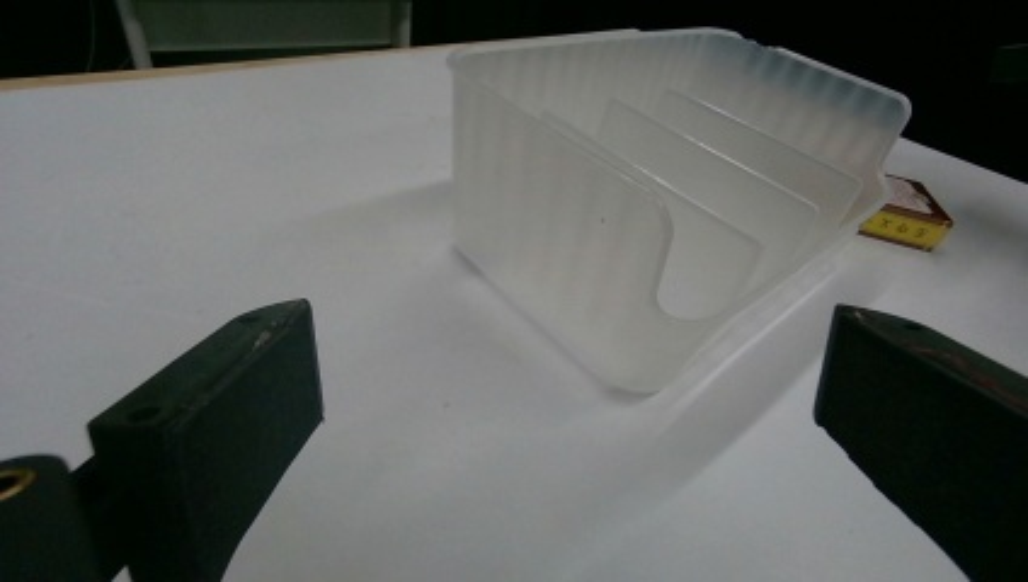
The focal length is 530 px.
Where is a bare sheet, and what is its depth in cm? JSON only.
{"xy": [243, 180], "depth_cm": 29.6}
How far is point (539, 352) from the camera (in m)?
0.229
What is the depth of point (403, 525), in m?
0.164
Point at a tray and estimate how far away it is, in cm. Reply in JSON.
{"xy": [570, 231], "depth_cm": 19.4}
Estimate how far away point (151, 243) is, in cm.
24.6
